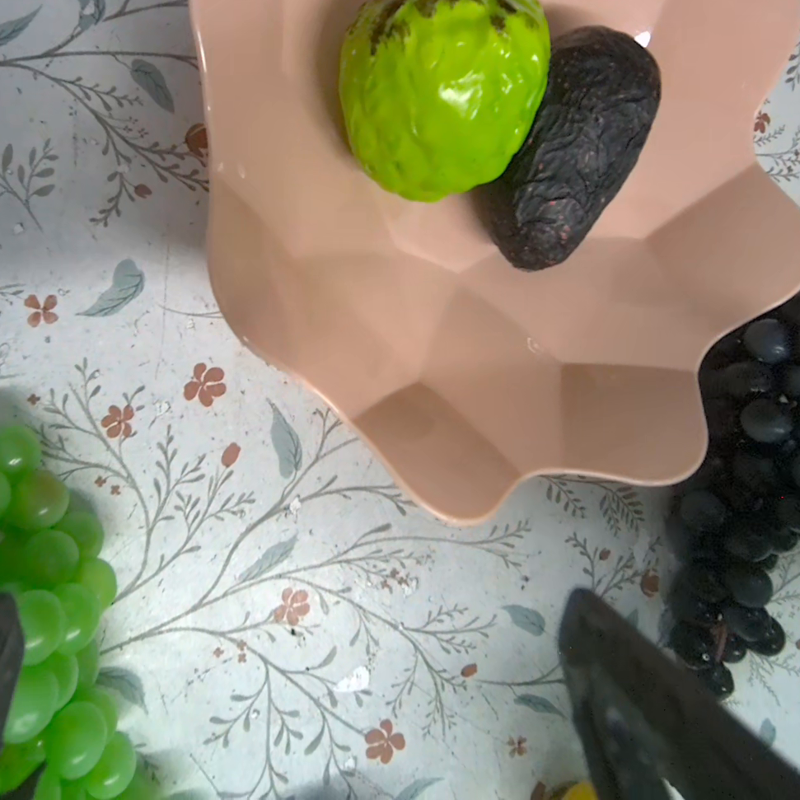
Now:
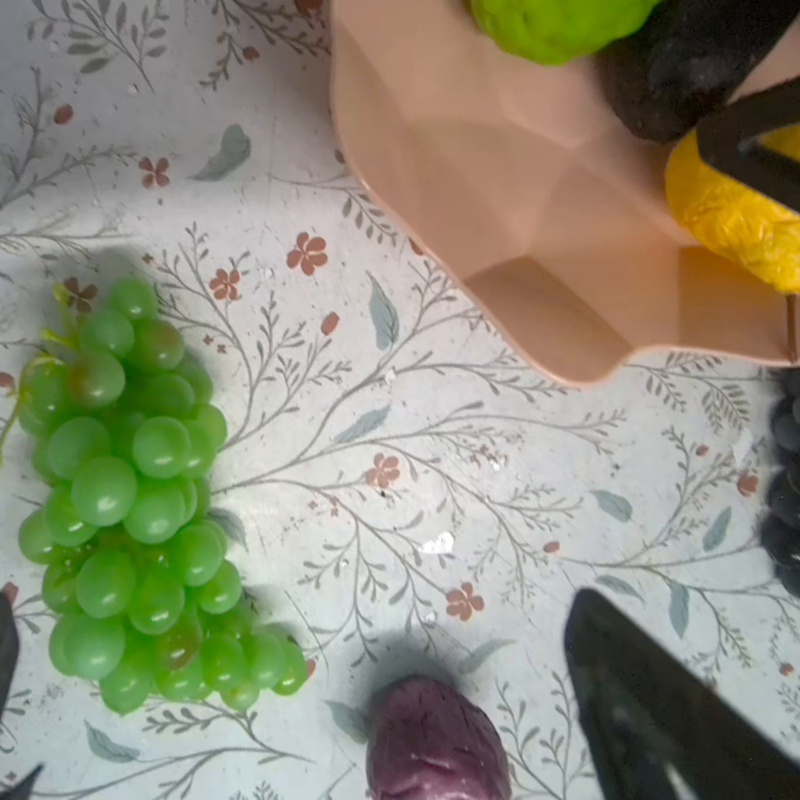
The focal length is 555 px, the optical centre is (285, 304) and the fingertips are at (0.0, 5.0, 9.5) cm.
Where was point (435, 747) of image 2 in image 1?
out of view
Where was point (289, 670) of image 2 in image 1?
out of view
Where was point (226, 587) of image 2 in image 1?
[116, 767]
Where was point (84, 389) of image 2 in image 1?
out of view
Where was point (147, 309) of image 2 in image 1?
[28, 459]
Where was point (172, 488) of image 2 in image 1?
[43, 672]
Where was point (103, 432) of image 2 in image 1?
out of view
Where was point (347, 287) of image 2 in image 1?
[247, 416]
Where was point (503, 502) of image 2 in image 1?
[418, 627]
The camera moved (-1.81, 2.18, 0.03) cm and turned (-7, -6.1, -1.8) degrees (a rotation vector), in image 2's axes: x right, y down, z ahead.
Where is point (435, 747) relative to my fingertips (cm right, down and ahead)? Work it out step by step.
Match in image 1: out of view, so can't triangulate
Depth by eye ≈ 21.7 cm
Right of the camera ≈ 5.9 cm
Down from the camera ≈ 16.2 cm
Offset = (right, down, depth) − fingertips = (5.9, 16.2, 21.7) − (0.0, 5.0, 9.5) = (5.9, 11.2, 12.2) cm
Is that point where the fingertips would close? no
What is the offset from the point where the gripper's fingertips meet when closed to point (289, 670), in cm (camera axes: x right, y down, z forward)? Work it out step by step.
Match in image 1: out of view, so can't triangulate
Depth by eye ≈ 23.4 cm
Right of the camera ≈ 0.2 cm
Down from the camera ≈ 14.4 cm
Offset = (right, down, depth) − fingertips = (0.2, 14.4, 23.4) − (0.0, 5.0, 9.5) = (0.2, 9.4, 13.9) cm
Is that point where the fingertips would close? no
